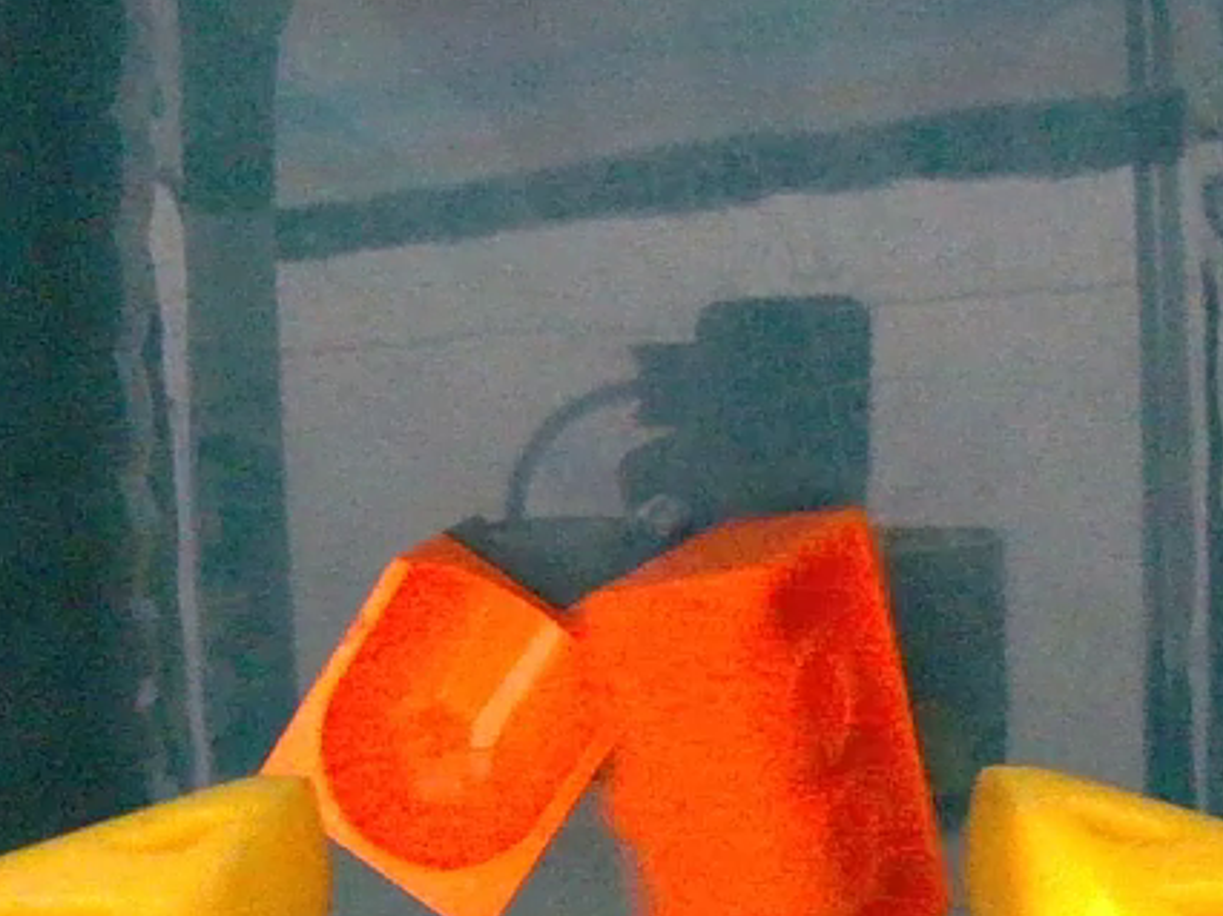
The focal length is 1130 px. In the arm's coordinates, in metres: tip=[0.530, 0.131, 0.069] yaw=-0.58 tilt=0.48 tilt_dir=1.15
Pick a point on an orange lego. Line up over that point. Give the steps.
Orange lego: at (773, 819)
Spot straight below the gripper: (647, 806)
Gap right in the image ≈ 0.010 m
Gap up in the image ≈ 0.001 m
Image right, in the arm's axes = (cos(yaw), sin(yaw)) = (cos(-0.58), sin(-0.58)) = (0.836, -0.548)
Image up, in the arm's axes = (-sin(yaw), cos(yaw)) = (0.548, 0.836)
Move = gap right · image right + gap up · image up = 0.010 · (0.836, -0.548) + 0.001 · (0.548, 0.836) = (0.009, -0.005) m
Goal = tip + move = (0.530, 0.131) + (0.009, -0.005) = (0.539, 0.126) m
Length of the move = √(0.009² + (-0.005)²) = 0.010 m
Already lined up (within 0.02 m)? 0.010 < 0.02, so yes
